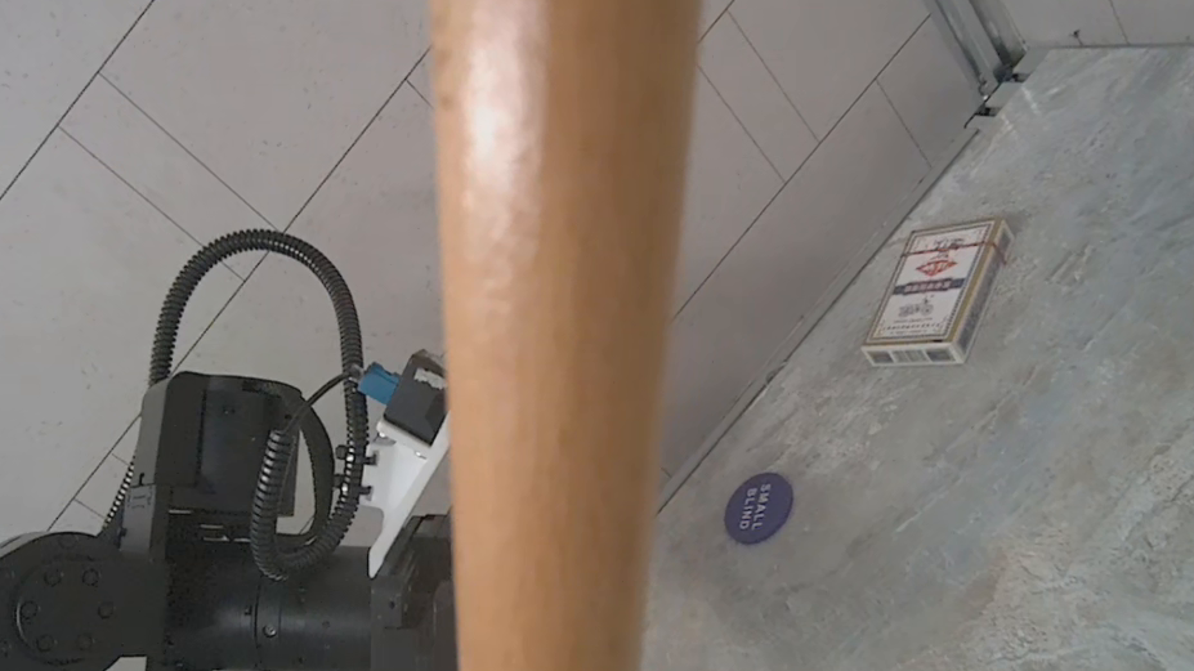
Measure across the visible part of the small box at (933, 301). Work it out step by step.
True span ≈ 9.5 cm
Edges: (908, 363), (966, 222)
Span in pixels = √((966 - 908)² + (363 - 222)²) = 152 px
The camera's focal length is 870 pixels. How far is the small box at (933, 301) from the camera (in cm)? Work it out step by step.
Distance from the camera = focal length × true span / span in pixels = 870 × 9.5 / 152 = 54.4 cm
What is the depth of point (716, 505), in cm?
59.5
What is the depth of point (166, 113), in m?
0.529
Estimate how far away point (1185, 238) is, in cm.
44.8
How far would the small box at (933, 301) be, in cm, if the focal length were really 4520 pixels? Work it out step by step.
Distance from the camera = focal length × true span / span in pixels = 4520 × 9.5 / 152 = 282.5 cm
